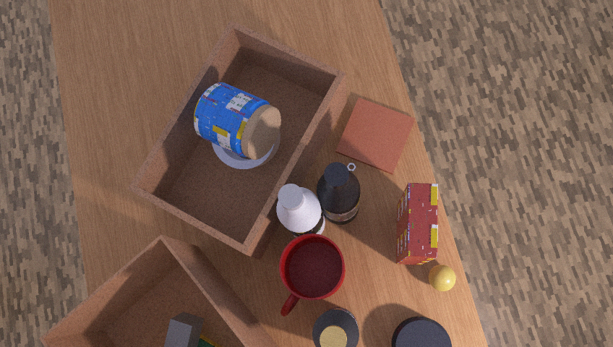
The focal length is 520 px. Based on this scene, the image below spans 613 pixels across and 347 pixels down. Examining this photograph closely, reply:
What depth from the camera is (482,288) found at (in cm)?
157.6

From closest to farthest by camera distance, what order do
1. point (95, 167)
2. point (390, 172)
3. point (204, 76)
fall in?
point (204, 76) < point (390, 172) < point (95, 167)

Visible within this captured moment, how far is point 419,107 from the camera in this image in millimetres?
1725

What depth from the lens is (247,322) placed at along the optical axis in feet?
2.401

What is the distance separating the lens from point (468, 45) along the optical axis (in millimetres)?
1761

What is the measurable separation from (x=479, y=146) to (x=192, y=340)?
123.3cm

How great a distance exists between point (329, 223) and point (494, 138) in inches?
41.14

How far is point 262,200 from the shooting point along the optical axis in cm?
84.6

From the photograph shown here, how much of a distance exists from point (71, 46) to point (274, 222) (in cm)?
51.4

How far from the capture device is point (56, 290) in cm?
168.6

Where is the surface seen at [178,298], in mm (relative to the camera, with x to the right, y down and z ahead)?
(-203, 199, 821)

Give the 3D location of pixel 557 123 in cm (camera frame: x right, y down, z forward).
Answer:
(81.6, -16.1, 167.3)

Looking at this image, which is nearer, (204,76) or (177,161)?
(204,76)

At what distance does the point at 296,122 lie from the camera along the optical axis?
0.872m

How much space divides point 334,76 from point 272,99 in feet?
0.517

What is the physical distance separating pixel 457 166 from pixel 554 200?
0.313 m

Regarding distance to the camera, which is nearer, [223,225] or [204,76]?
[204,76]

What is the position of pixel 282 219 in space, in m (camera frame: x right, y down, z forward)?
(-0.032, 0.061, 0.687)

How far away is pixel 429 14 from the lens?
1.799m

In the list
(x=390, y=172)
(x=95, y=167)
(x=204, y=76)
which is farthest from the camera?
(x=95, y=167)

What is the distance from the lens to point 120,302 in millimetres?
767

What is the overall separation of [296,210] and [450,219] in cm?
111.3
